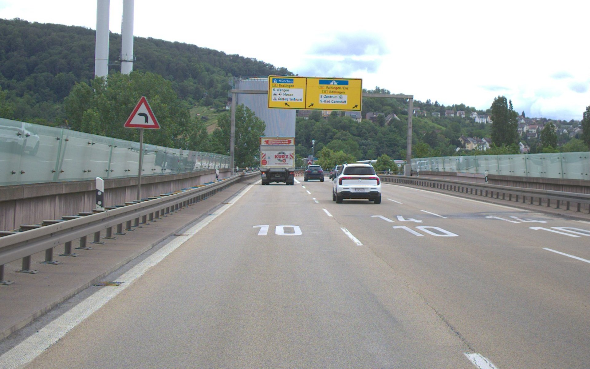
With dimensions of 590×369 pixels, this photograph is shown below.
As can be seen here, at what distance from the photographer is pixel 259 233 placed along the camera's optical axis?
2460 cm

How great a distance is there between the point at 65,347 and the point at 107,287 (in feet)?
14.5

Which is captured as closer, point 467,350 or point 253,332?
point 467,350

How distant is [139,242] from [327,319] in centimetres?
963

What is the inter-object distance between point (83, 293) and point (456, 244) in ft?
34.3

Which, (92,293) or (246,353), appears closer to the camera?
(246,353)

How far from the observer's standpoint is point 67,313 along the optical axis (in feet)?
36.1

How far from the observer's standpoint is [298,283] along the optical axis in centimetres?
1416

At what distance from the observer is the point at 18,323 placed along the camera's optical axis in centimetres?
978

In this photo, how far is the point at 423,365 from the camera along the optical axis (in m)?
8.26

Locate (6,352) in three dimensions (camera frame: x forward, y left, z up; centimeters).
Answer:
(876, 238, -142)

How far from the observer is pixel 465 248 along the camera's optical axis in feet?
66.2

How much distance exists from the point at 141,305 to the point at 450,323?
11.3 feet

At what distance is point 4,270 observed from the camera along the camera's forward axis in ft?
40.4

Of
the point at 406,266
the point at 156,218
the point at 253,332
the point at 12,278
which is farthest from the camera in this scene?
the point at 156,218

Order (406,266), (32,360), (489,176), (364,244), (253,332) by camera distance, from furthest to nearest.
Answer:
(489,176) → (364,244) → (406,266) → (253,332) → (32,360)

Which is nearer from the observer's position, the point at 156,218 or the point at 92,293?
the point at 92,293

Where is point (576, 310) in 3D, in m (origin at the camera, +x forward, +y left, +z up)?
(11.61, -3.13, -1.42)

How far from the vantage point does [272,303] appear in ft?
39.1

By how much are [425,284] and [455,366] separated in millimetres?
5706

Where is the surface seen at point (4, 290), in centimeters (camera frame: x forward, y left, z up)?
(1196, 328, -123)

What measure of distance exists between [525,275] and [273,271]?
3683 mm

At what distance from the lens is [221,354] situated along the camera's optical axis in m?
8.67
